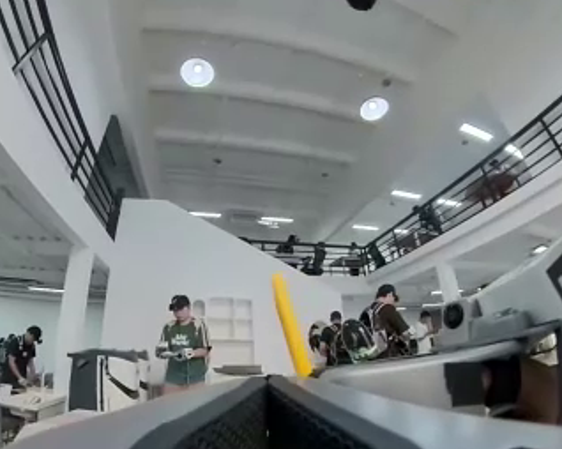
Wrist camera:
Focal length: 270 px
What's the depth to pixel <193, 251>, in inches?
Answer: About 160.8 inches from the camera.
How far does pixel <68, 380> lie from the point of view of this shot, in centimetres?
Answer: It's about 207.0 centimetres away.
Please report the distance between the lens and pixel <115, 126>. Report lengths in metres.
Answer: It's roughly 4.126 metres from the lens.
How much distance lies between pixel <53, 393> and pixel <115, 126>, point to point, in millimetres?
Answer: Straight line: 4184 millimetres.
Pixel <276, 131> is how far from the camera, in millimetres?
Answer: Estimated at 5401 millimetres.
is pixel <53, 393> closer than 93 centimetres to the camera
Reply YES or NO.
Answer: NO
